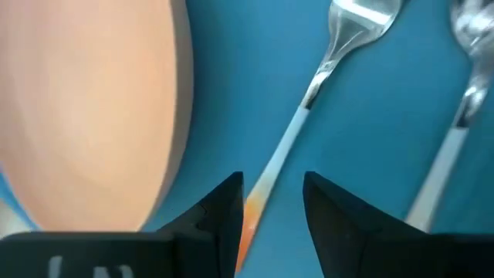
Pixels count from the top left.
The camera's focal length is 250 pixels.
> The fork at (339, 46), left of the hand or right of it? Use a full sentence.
The fork at (339, 46) lies to the gripper's right.
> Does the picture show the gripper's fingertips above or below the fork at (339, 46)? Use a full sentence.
The gripper's fingertips appear below the fork at (339, 46) in the picture.
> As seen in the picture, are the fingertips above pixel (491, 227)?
Yes.
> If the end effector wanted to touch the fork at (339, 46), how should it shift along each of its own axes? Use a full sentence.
The fingertips will meet the fork at (339, 46) after a gripper-frame move of 28 mm right, 56 mm up and 20 mm forward.
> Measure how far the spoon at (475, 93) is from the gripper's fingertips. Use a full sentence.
The distance from the fingertips to the spoon at (475, 93) is 82 mm.
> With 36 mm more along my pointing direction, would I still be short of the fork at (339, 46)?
no
